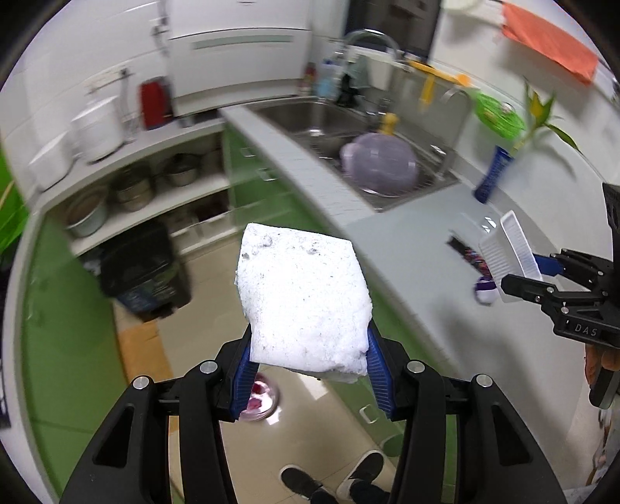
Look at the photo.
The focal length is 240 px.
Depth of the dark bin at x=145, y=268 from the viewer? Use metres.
It's about 0.830m away.
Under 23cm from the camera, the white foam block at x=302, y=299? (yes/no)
yes
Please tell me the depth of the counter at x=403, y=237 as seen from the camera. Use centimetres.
41.9cm or so.
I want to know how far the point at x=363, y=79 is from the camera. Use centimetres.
67.9cm.
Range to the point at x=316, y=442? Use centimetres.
About 82.0cm.
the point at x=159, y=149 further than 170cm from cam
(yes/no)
no
